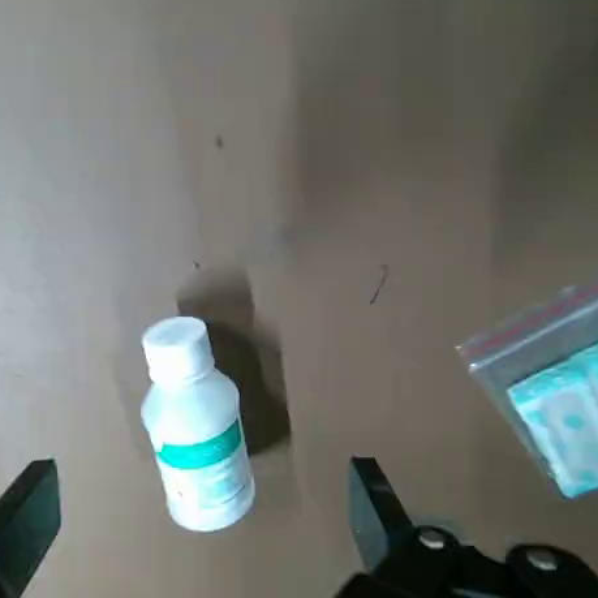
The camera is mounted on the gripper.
Query: How much left-right adjustment before the fingers are lined up with the disinfectant (centimeters)?
Result: left: 1.1
Query: What forward advance puts the fingertips level with the disinfectant (centimeters)? Digits only.
Result: 6.6
